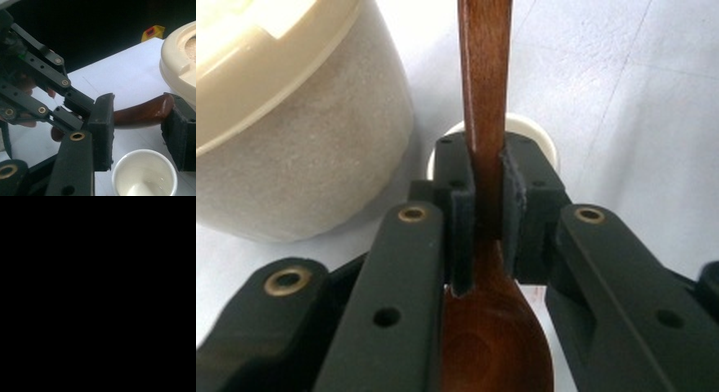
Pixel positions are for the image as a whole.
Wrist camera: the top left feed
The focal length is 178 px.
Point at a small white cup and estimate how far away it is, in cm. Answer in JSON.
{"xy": [145, 175], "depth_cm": 21.8}
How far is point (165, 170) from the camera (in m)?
0.187
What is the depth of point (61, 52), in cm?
120.4
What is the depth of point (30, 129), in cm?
35.0
